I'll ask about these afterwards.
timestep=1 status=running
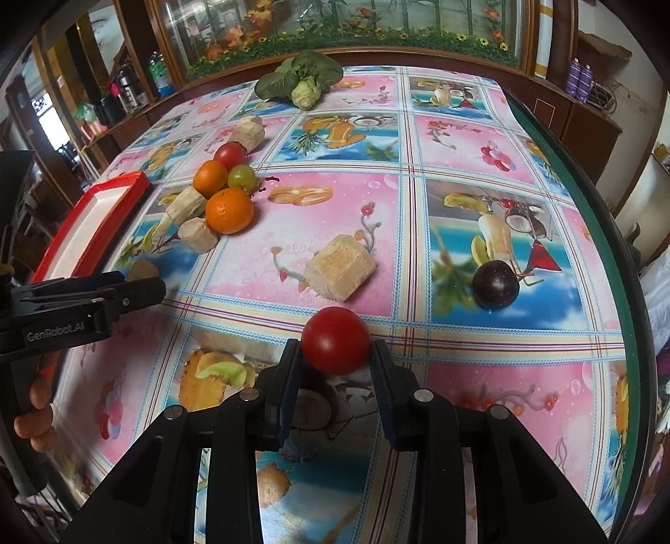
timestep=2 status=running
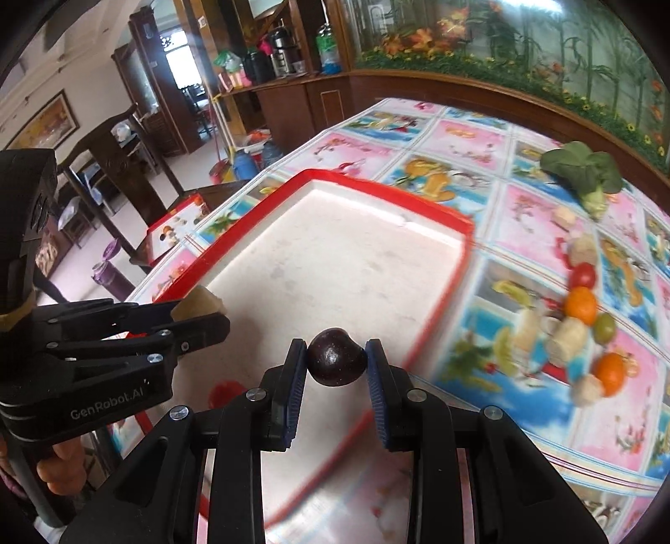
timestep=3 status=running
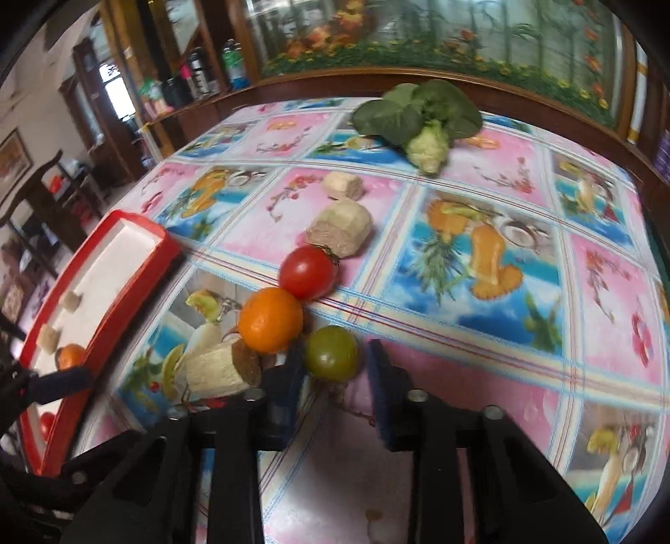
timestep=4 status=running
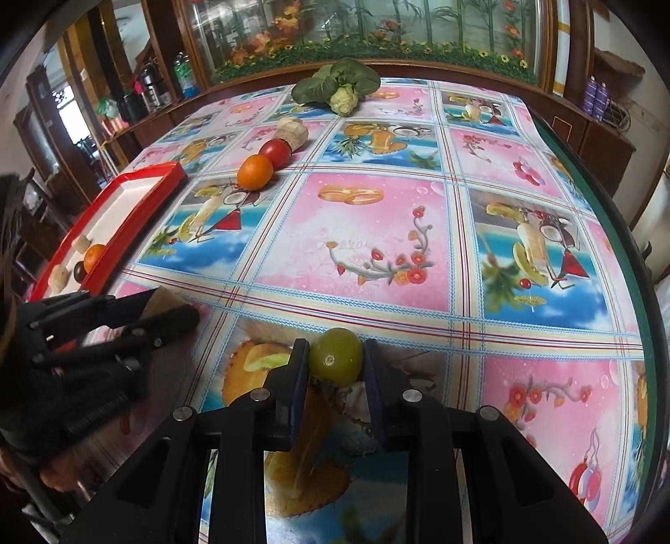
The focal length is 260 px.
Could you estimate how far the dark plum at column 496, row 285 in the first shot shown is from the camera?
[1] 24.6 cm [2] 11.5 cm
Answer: 2
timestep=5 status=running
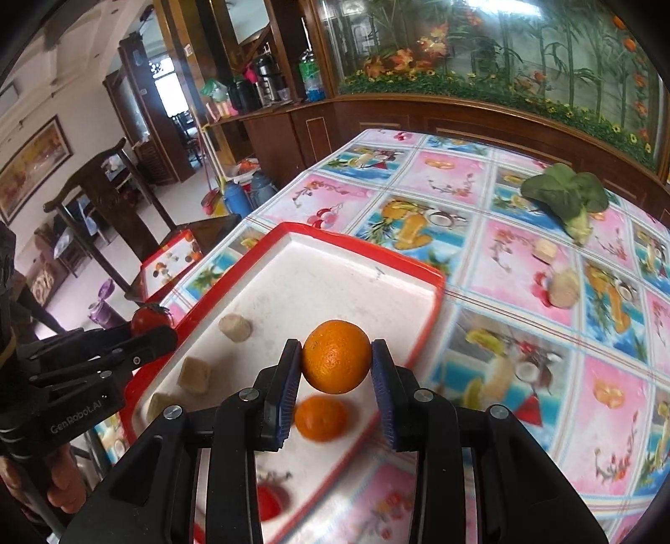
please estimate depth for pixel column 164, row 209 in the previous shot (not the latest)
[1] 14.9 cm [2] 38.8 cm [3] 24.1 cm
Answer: 3
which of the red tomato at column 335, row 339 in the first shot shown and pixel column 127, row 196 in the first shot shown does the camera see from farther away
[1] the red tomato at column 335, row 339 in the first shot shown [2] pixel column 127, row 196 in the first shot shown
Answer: 2
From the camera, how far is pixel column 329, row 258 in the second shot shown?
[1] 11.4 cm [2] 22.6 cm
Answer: 2
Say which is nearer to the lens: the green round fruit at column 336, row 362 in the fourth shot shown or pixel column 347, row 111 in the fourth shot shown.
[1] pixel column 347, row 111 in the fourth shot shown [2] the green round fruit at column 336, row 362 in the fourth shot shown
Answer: 2
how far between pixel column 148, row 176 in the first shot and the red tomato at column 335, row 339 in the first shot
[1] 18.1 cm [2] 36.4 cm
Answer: 2
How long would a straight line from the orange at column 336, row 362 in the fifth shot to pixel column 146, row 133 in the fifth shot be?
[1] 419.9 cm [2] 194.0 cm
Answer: 1
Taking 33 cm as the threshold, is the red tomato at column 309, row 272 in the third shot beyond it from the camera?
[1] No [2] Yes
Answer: 1
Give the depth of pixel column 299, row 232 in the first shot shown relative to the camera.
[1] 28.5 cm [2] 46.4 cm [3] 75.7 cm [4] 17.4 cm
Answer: 4
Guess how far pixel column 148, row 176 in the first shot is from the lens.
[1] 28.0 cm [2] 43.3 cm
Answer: 1
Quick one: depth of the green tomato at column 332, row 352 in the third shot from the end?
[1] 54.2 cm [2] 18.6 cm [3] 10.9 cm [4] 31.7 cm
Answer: 3
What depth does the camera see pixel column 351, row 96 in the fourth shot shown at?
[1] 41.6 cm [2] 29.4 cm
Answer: 2
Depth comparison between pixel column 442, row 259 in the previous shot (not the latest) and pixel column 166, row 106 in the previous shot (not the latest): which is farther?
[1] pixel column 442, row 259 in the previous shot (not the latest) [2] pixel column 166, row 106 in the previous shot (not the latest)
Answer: 2
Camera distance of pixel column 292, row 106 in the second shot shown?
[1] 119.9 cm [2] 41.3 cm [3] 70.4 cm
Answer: 1
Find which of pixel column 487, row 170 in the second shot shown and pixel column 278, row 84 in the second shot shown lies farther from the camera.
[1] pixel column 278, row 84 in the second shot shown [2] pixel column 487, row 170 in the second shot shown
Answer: 1
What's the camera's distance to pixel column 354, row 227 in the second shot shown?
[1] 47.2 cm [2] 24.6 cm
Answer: 2
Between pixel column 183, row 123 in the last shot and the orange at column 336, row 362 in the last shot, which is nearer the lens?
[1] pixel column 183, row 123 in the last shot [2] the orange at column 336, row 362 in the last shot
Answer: 2
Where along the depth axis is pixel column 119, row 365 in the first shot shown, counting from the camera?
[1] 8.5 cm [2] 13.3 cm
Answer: 2
